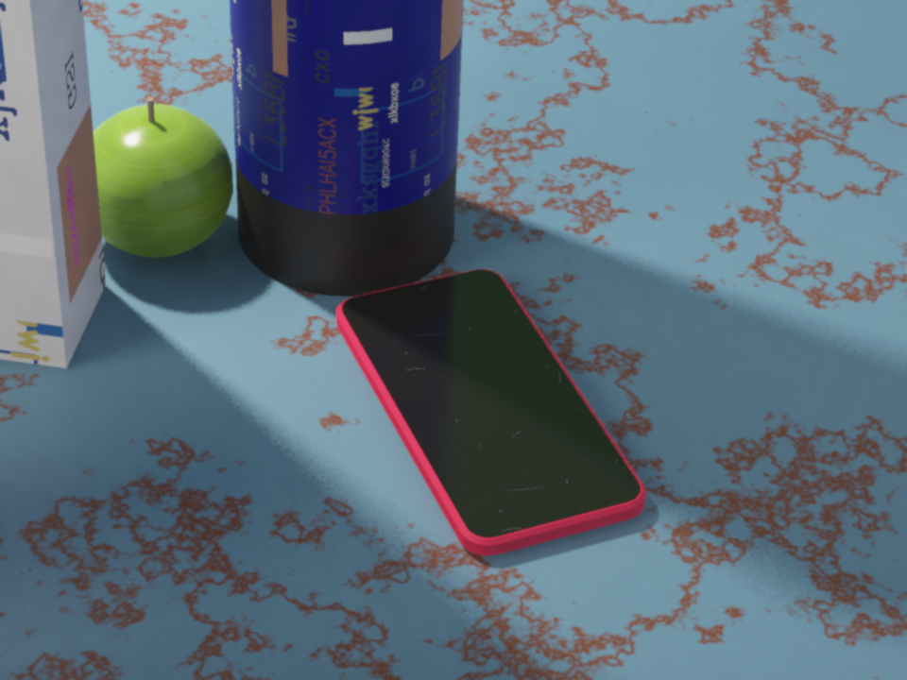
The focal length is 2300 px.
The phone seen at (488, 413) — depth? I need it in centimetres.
83.8

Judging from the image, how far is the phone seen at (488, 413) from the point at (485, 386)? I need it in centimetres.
1.5

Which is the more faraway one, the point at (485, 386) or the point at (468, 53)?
point at (468, 53)

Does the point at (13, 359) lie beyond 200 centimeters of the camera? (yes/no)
No.

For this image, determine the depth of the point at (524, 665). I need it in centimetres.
75.5

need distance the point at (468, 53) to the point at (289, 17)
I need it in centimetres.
22.5

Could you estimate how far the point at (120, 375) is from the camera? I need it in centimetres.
86.1

